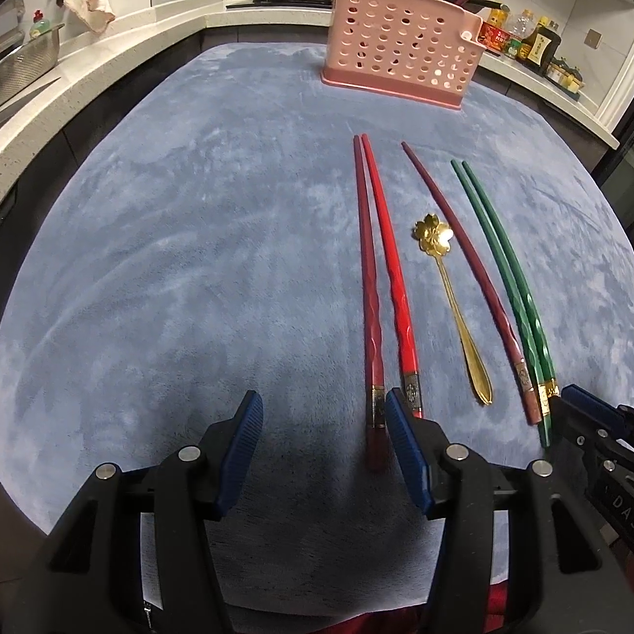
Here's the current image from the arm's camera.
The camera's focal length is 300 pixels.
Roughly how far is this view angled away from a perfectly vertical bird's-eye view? 25°
